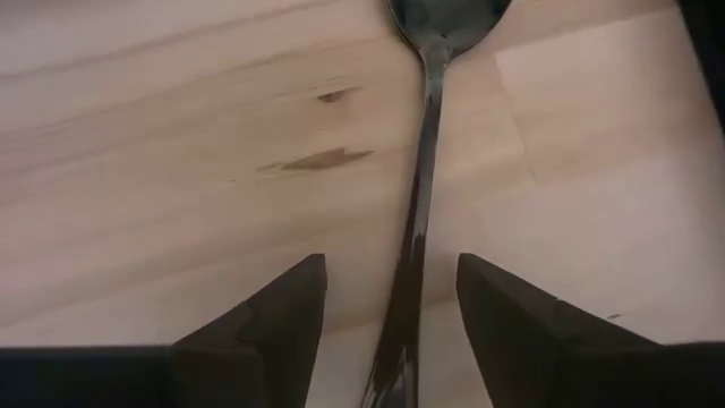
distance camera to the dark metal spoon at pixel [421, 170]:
4 in
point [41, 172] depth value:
4 in
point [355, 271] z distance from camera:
4 in
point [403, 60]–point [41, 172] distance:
4 in
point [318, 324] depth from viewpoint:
4 in
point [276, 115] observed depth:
4 in
